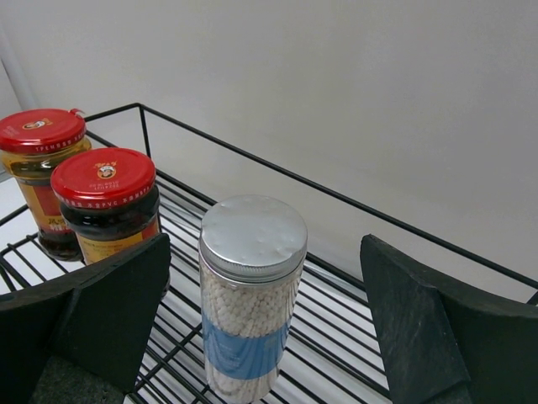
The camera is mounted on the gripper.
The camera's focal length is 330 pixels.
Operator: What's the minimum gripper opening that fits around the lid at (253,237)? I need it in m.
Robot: I'd estimate 0.05 m.
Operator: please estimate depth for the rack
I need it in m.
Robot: The camera is 0.41 m from the rack.
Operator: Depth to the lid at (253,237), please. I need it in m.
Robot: 0.17 m.
